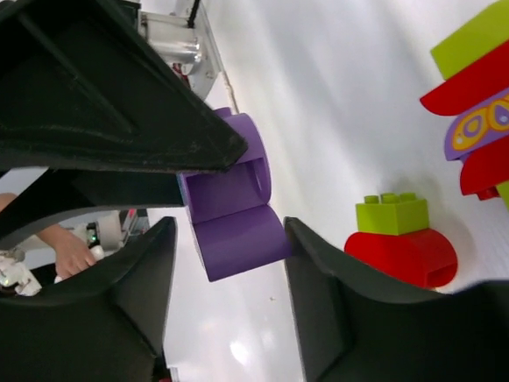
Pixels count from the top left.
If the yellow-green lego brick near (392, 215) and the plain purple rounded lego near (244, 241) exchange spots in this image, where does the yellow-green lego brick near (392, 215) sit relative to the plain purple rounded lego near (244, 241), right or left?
left
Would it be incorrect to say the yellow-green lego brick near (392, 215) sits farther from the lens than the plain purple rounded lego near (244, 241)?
no
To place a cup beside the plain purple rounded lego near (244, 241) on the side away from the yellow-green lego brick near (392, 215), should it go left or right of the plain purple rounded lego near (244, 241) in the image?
left
